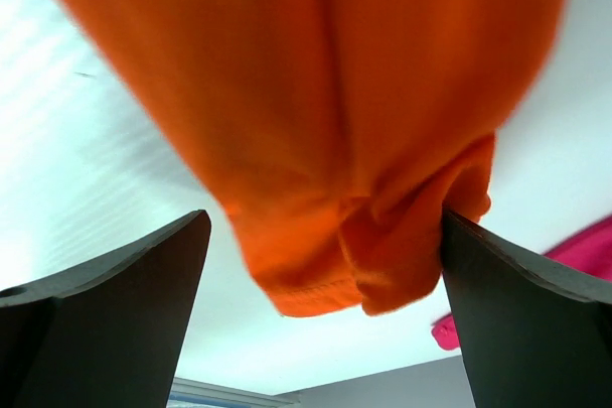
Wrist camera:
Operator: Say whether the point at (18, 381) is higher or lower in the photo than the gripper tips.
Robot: lower
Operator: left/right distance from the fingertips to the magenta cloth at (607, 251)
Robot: 15.4cm right
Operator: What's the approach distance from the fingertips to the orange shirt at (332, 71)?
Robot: 0.9cm
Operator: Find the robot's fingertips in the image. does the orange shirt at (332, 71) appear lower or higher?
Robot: higher
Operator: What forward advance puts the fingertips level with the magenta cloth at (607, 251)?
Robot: 1.8cm
